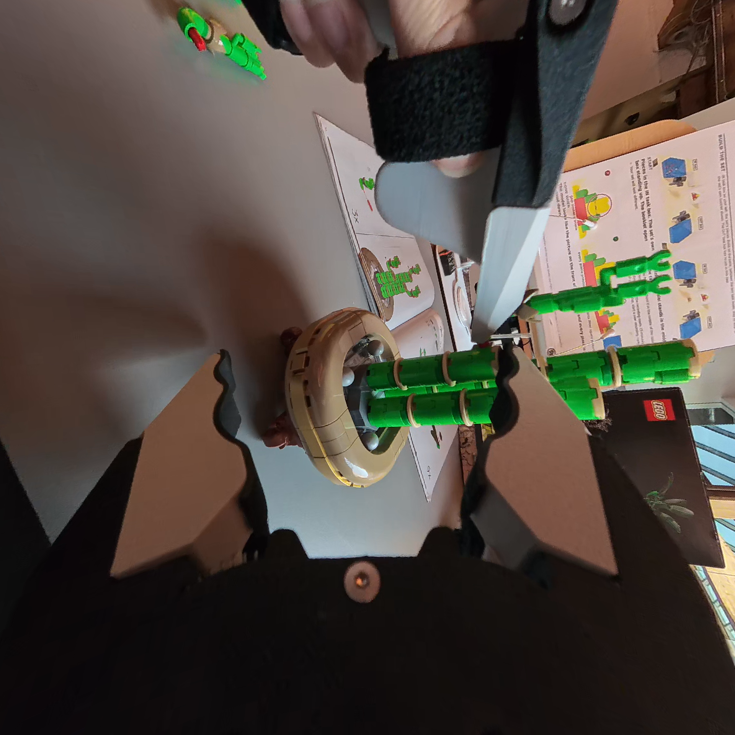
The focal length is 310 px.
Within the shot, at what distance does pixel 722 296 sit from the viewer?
416 mm

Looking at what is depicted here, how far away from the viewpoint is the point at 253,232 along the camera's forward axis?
184 mm

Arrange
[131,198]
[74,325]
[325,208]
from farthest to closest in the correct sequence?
[325,208] > [131,198] > [74,325]

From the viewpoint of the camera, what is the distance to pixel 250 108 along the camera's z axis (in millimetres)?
197

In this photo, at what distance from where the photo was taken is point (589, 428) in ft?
1.297

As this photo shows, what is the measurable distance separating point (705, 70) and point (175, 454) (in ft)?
24.506

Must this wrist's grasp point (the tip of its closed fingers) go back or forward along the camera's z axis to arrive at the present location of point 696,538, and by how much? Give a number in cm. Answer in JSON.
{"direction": "forward", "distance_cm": 18.1}

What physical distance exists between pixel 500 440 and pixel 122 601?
8.4cm

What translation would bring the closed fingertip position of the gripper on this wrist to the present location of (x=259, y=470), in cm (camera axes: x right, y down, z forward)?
(-5.6, 6.8, 1.2)

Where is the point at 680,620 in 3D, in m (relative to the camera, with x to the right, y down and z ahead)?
(0.050, 0.040, 0.049)

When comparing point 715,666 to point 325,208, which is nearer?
point 715,666

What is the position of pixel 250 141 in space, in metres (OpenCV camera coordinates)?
(-0.073, -0.142, 0.193)

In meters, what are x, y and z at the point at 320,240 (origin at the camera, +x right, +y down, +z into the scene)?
(-0.037, -0.099, 0.240)

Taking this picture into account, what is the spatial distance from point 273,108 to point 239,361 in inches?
7.30

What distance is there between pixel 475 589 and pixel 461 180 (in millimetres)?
106

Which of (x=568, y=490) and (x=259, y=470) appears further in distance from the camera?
(x=259, y=470)

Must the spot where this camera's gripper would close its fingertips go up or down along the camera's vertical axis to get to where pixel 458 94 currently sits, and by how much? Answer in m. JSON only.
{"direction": "up", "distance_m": 0.053}

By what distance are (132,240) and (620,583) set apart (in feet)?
0.603

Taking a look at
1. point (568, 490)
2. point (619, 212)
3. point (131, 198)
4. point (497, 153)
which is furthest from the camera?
point (619, 212)

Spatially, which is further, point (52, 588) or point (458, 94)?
point (458, 94)

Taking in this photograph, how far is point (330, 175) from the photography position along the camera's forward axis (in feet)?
0.873

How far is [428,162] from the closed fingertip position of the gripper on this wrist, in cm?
7.9

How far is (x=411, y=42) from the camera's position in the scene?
75 mm

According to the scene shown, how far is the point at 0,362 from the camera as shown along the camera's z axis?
93 mm

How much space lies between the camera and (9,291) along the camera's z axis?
97 millimetres

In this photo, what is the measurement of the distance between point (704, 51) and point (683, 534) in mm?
7601

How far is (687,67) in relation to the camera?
454.1cm
